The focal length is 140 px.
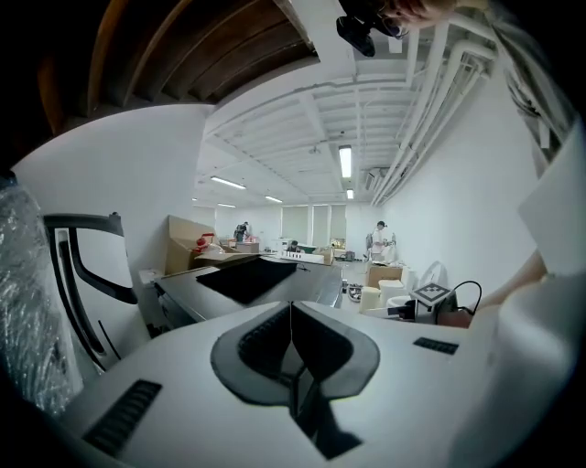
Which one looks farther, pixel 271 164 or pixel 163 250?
pixel 271 164

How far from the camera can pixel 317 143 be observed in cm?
195.7

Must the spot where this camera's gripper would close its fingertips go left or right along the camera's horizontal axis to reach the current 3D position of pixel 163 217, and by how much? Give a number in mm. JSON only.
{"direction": "left", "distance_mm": 1184}

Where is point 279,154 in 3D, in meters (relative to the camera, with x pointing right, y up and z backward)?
(-0.248, 1.713, -2.641)

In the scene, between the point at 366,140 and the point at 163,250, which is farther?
the point at 366,140

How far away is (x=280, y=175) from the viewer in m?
3.944

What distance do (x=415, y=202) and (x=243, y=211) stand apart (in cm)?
529.1

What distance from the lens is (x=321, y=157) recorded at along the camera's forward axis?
2.763 meters

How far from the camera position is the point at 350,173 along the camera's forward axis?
104.88 inches

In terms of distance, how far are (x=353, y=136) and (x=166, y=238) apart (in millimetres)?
2898

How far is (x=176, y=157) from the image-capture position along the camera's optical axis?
1009 millimetres

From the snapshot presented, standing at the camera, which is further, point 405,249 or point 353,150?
point 405,249

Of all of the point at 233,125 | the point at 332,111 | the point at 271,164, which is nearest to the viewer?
the point at 332,111

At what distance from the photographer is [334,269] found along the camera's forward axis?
62.0 cm

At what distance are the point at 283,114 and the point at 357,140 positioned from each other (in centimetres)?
113.8

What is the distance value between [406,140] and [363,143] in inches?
34.08

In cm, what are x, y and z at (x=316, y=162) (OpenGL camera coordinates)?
(58.0, 173.0, -299.8)

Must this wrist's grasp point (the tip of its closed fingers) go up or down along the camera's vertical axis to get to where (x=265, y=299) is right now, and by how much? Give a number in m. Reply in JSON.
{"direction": "down", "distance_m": 0.113}

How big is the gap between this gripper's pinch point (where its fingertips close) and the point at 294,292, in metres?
0.299

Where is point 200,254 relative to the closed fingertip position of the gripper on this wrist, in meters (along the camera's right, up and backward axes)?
(-0.552, -0.059, -0.625)

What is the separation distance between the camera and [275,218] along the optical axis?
4959 mm

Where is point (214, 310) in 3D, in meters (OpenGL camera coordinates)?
(-0.170, -0.166, -0.263)

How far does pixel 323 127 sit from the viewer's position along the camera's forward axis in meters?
1.685

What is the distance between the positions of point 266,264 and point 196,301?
0.392m

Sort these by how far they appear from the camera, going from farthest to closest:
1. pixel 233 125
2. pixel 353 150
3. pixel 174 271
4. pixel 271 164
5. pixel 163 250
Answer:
1. pixel 271 164
2. pixel 353 150
3. pixel 233 125
4. pixel 163 250
5. pixel 174 271

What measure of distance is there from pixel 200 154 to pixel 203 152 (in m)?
0.173

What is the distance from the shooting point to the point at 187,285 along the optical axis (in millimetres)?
356
